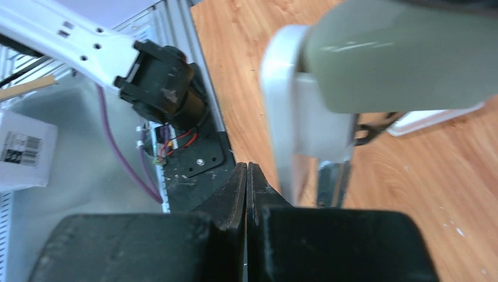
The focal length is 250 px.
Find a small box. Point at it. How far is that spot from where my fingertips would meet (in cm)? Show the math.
Where the fingertips would meet: pixel (236, 170), depth ≈ 14.9 cm
Small box: pixel (28, 135), depth ≈ 45.6 cm
Ahead = object depth - fingertip depth = 45.6 - 14.9 = 30.7 cm
Right of the fingertips ≈ -39.3 cm
Down from the fingertips ≈ -2.6 cm
Distance = sqrt(ahead^2 + right^2 + down^2) = sqrt(30.7^2 + (-39.3)^2 + (-2.6)^2) = 49.9 cm
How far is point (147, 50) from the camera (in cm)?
28.0
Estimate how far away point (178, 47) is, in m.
0.487
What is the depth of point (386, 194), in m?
0.296
